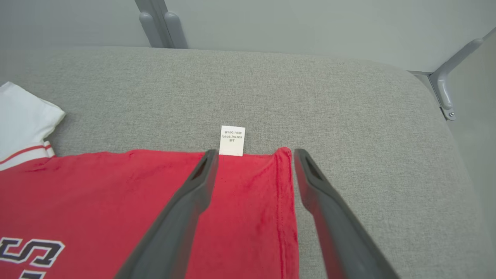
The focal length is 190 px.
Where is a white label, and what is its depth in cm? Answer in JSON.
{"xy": [232, 140], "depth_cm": 21.1}
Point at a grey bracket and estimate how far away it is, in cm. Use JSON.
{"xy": [443, 86], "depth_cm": 67.1}
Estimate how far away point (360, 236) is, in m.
0.058
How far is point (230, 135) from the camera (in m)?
0.211
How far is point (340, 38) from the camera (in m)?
0.572
